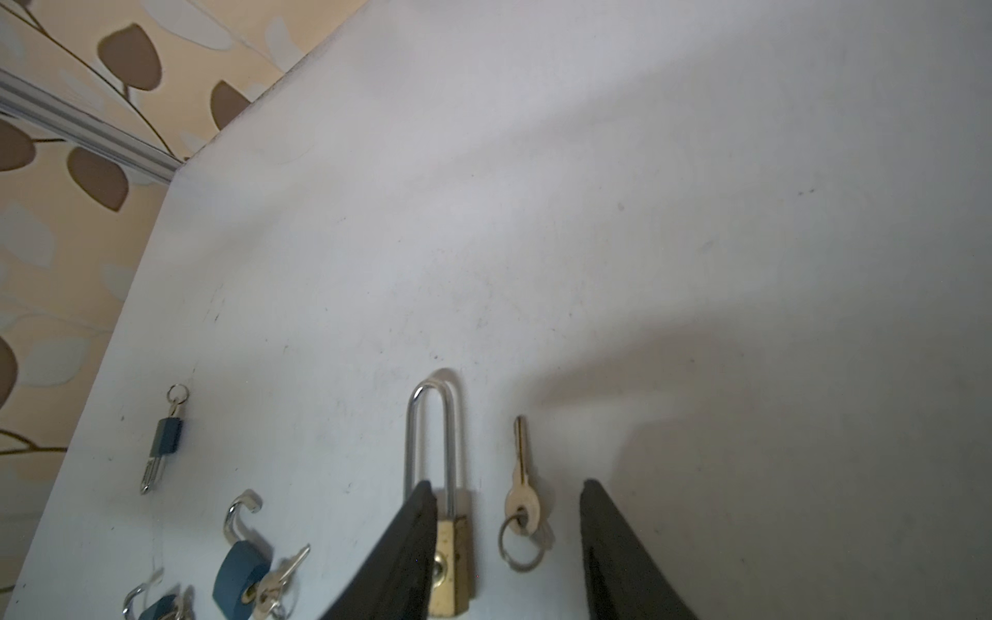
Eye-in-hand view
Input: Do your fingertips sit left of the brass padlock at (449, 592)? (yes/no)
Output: No
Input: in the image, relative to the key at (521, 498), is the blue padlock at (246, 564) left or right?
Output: Left
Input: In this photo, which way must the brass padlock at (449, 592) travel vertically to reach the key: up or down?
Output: Up
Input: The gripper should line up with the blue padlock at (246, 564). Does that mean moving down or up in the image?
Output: Down
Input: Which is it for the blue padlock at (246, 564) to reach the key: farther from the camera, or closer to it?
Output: Closer
